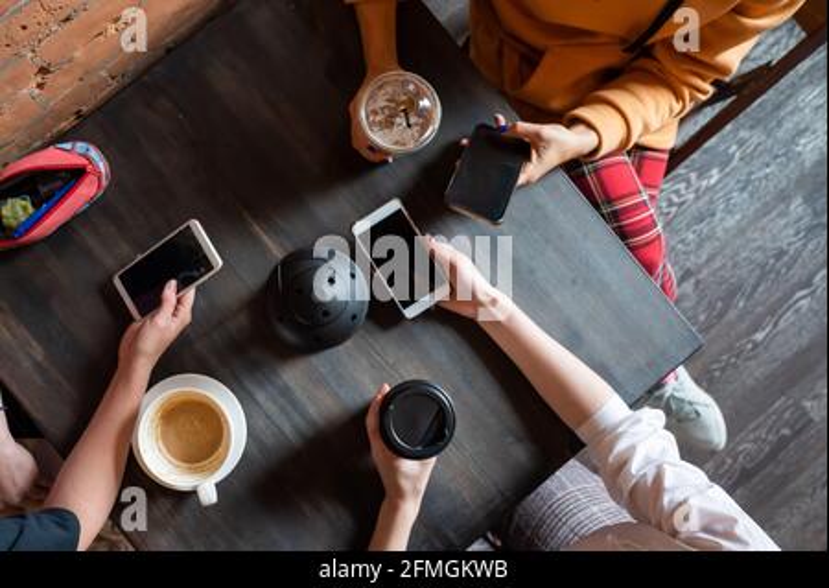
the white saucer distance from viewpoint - 4.8 ft.
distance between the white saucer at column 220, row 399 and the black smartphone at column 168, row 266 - 0.6 ft.
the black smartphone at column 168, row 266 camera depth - 4.8 ft.
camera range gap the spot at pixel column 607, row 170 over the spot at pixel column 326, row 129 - 0.8 ft.
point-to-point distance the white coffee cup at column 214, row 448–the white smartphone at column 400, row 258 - 1.1 ft.
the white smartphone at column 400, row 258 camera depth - 4.9 ft.
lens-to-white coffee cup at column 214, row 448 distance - 4.8 ft.
